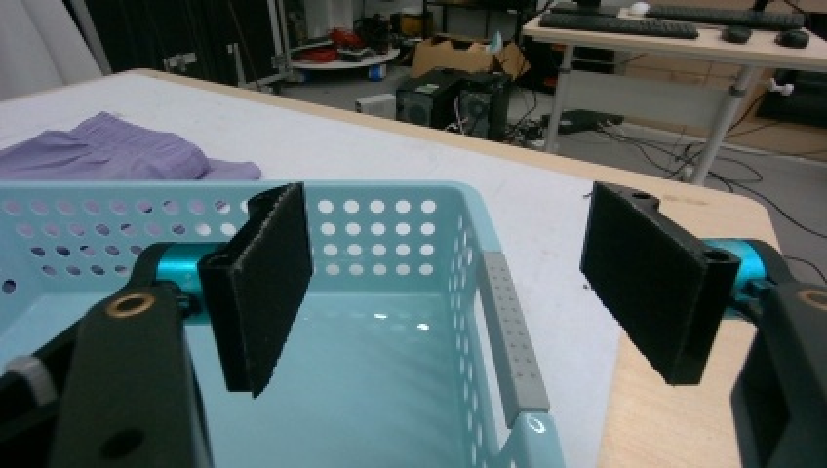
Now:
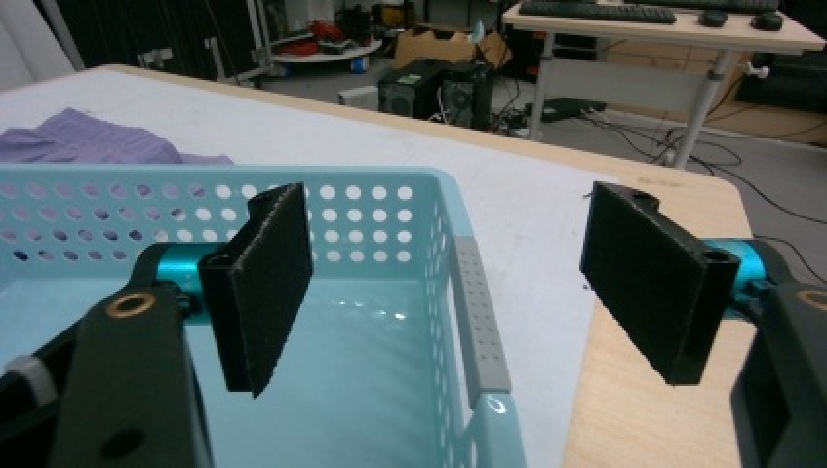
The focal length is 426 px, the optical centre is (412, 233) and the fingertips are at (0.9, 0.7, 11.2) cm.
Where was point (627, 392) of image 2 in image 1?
[656, 416]
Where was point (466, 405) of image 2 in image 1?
[501, 424]
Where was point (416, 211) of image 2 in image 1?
[439, 225]
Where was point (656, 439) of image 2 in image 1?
[687, 465]
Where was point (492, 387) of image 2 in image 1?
[531, 406]
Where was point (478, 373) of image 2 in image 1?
[516, 391]
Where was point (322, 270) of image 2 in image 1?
[343, 283]
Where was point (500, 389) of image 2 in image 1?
[539, 408]
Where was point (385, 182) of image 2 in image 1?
[408, 195]
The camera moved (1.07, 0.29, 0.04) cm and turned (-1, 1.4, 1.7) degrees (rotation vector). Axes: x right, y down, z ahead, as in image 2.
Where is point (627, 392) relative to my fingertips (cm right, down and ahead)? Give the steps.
In image 1: (656, 416)
Lens distortion: small
Without the rotation = (656, 416) rotated by (1, -1.4, -1.7) degrees = (646, 398)
Parallax in x = 646 - 627 = 19 px
Pixels from centre = 646 - 412 = 234 px
Depth = (focal length * move right - pixels from centre * move ahead) / parallax = (426 * 1.07 - 234 * 0.04) / 19 = (455.82 - 9.36) / 19 = 446.46 / 19 = 23.5 cm
Right of the camera = (x - centre x) * depth / focal length = (627 - 412) * 23.5 / 426 = 11.9 cm
Down from the camera = (y - centre y) * depth / focal length = (392 - 233) * 23.5 / 426 = 8.8 cm
Offset = (right, down, depth) - fingertips = (11.9, 8.8, 23.5) - (0.9, 0.7, 11.2) = (11.0, 8.1, 12.3) cm
Between the fingers? no
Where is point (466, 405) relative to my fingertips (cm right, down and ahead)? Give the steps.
In image 1: (501, 424)
Lens distortion: small
Without the rotation = (501, 424) rotated by (1, -1.4, -1.7) degrees = (495, 412)
Parallax in x = 495 - 466 = 29 px
Pixels from centre = 495 - 412 = 83 px
Depth = (focal length * move right - pixels from centre * move ahead) / parallax = (426 * 1.07 - 83 * 0.04) / 29 = (455.82 - 3.32) / 29 = 452.5 / 29 = 15.6 cm
Right of the camera = (x - centre x) * depth / focal length = (466 - 412) * 15.6 / 426 = 2.0 cm
Down from the camera = (y - centre y) * depth / focal length = (405 - 233) * 15.6 / 426 = 6.3 cm
Offset = (right, down, depth) - fingertips = (2.0, 6.3, 15.6) - (0.9, 0.7, 11.2) = (1.1, 5.6, 4.4) cm
Between the fingers? no
